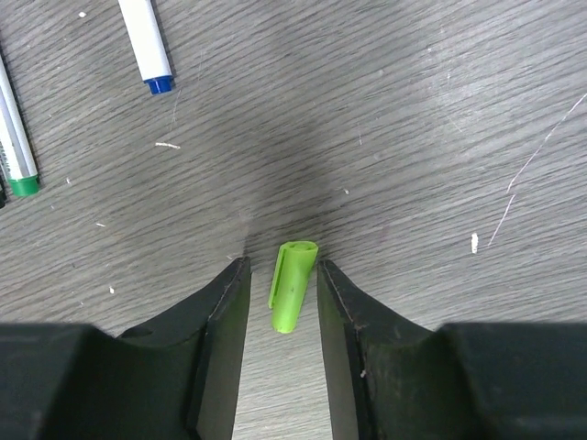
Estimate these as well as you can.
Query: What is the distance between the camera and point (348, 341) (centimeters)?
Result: 7.0
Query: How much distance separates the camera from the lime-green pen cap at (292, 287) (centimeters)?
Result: 14.1
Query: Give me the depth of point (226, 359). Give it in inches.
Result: 3.4
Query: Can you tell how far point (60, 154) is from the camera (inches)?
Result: 5.6
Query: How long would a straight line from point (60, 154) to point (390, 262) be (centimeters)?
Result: 14.0
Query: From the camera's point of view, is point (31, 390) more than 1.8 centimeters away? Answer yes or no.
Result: Yes.
